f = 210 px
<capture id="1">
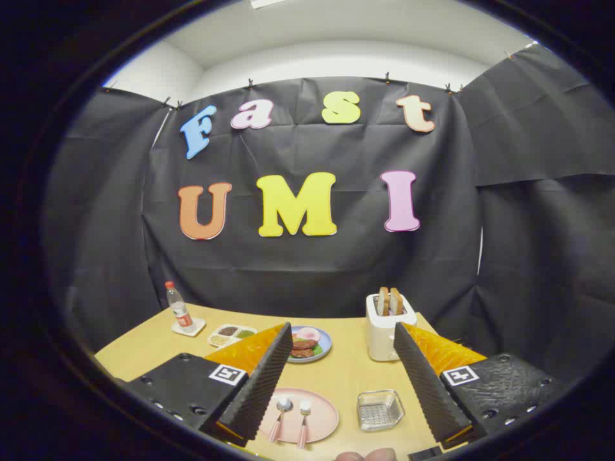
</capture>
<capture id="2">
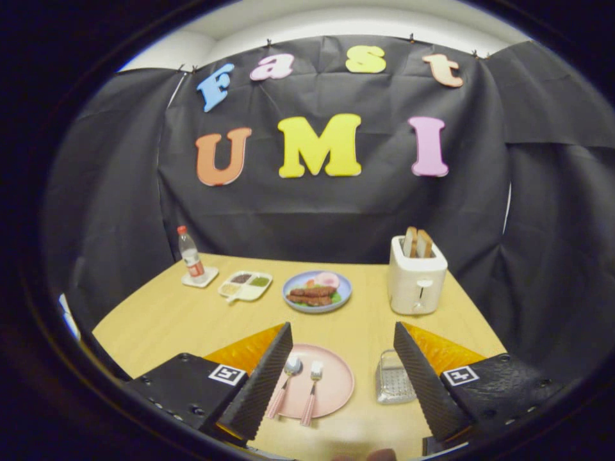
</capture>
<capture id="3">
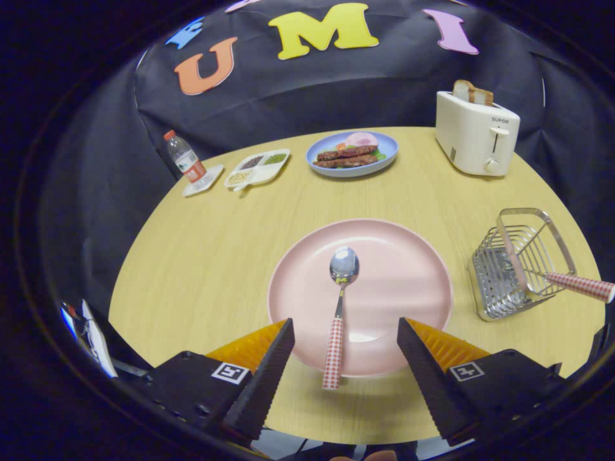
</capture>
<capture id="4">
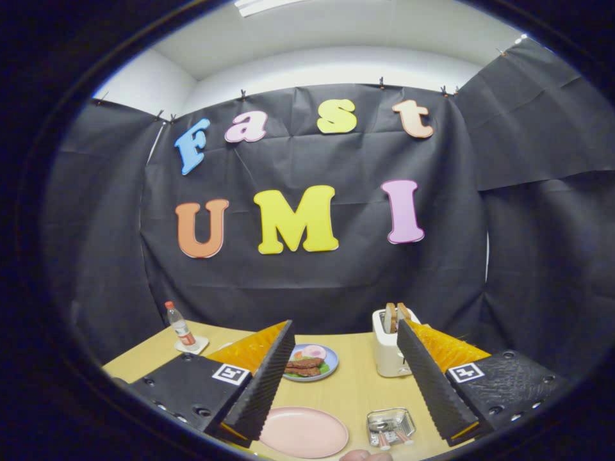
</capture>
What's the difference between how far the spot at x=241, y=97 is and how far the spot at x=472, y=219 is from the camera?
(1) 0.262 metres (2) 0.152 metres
(1) 0.262 metres
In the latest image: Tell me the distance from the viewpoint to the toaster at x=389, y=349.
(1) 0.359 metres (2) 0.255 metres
(1) 0.359 metres
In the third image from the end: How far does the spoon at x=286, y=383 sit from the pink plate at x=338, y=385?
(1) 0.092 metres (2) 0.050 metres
(1) 0.092 metres
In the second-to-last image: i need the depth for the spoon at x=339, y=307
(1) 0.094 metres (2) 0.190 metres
(2) 0.190 metres
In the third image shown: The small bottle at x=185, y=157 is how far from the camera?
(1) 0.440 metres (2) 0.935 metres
(1) 0.440 metres
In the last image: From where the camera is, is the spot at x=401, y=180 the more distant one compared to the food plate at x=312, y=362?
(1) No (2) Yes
(2) Yes
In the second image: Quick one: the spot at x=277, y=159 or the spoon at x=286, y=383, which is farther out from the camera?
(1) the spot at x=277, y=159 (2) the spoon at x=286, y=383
(1) the spot at x=277, y=159
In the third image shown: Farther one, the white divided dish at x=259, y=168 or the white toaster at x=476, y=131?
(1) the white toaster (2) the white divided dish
(2) the white divided dish
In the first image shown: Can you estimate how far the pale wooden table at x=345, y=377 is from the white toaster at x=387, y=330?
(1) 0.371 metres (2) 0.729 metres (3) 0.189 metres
(3) 0.189 metres
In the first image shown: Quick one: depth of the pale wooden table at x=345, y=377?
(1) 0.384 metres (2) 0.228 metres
(1) 0.384 metres
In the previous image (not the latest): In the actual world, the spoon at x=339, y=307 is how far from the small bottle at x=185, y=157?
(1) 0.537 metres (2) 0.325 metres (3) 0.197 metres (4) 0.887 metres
(1) 0.537 metres
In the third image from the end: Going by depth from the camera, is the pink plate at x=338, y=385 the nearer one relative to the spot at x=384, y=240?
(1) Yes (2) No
(1) Yes
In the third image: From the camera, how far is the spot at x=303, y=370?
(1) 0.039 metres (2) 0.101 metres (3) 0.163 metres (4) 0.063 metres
(3) 0.163 metres
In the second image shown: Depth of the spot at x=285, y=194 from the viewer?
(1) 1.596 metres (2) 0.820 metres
(2) 0.820 metres
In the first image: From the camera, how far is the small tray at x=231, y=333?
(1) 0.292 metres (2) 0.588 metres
(2) 0.588 metres
